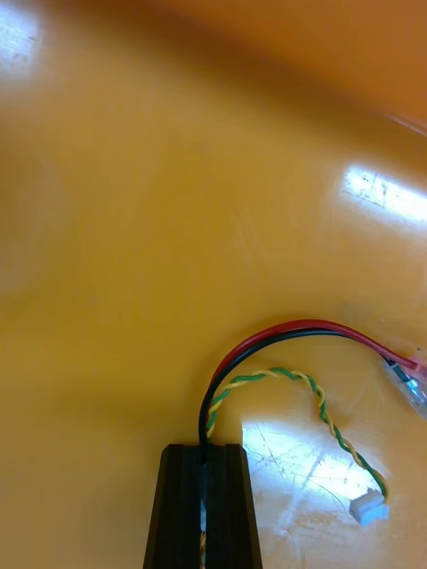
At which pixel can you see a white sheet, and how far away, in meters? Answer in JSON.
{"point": null, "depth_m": null}

Quick sanity check: the spot at column 57, row 61 more than 0.1 m out from the camera? Answer in JSON.
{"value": false}

Point to a white plug, then give the depth in meters. Answer in JSON.
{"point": [368, 508], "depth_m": 0.106}

From where this photo was taken, how far away is the spot at column 349, row 64? In meters, please. Answer in JSON.
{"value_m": 0.075}

